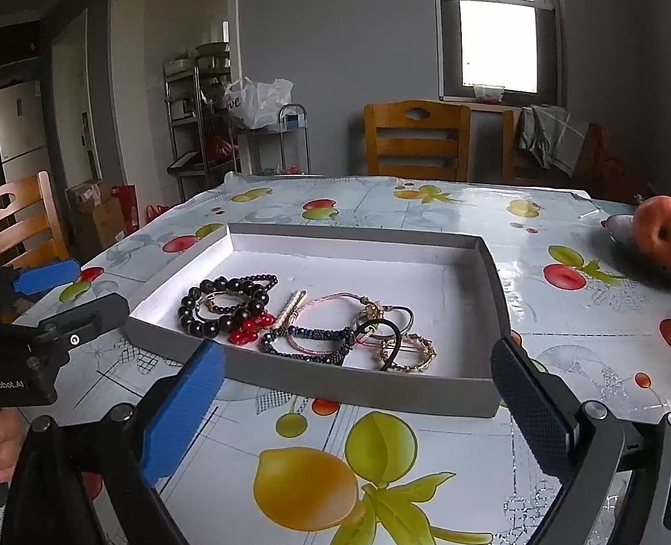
nearer to lens (the point at (385, 514) / the point at (180, 54)): the point at (385, 514)
depth reading for the point at (463, 53): 110.6cm
the point at (264, 333) observed depth: 26.5cm
the point at (180, 54) to the point at (201, 50) straight line: 17.5cm
the point at (184, 64) ↔ the point at (463, 53) distance: 203.0cm
d(the point at (385, 514), the point at (394, 333)): 13.0cm
the point at (201, 50) depth: 206.0cm
